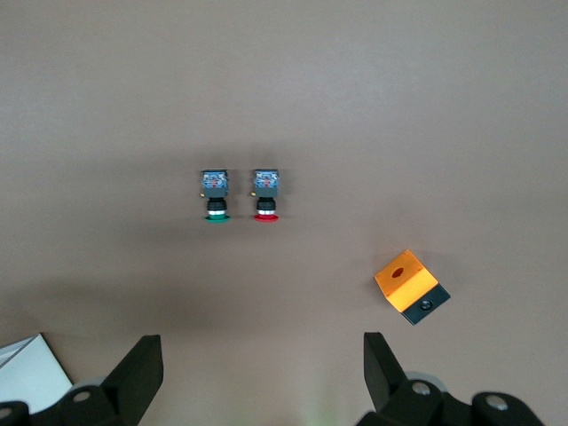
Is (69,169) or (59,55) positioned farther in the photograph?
(69,169)

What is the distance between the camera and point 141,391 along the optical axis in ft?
0.426

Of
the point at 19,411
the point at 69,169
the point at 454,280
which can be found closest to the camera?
the point at 19,411

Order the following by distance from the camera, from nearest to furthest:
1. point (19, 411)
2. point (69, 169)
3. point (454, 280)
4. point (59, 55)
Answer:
point (19, 411)
point (59, 55)
point (69, 169)
point (454, 280)

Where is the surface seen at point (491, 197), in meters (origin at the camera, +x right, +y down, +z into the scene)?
(0.320, -0.026, 0.532)

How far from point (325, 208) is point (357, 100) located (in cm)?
16.6

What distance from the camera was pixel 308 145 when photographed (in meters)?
0.513

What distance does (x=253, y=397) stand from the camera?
64.3cm

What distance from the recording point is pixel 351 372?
0.626 m

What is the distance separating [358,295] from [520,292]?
27.6 centimetres

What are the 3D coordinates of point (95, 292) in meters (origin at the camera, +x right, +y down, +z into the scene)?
(-0.325, 0.133, 0.581)

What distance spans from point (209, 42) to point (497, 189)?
480mm

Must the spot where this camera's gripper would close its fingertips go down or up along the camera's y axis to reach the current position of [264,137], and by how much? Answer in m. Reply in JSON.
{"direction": "up", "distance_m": 0.174}

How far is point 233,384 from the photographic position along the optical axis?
0.635 meters

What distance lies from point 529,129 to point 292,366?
21.51 inches

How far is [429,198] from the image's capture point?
533mm

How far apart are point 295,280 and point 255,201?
0.487ft

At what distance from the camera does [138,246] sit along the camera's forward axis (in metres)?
0.558

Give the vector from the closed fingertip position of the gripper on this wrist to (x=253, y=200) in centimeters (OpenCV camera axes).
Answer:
(-4.0, -8.2, 37.3)

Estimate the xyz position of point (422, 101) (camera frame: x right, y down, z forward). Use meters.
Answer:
(0.196, -0.163, 0.493)

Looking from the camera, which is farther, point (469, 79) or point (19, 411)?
point (469, 79)

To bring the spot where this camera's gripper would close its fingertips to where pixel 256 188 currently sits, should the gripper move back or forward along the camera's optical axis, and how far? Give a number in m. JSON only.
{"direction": "forward", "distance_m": 0.342}

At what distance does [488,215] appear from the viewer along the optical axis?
540 millimetres

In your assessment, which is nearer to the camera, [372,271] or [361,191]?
[361,191]

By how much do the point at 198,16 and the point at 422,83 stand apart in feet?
1.071

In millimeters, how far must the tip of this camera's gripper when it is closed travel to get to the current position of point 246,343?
480

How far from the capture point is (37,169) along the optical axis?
1.720ft
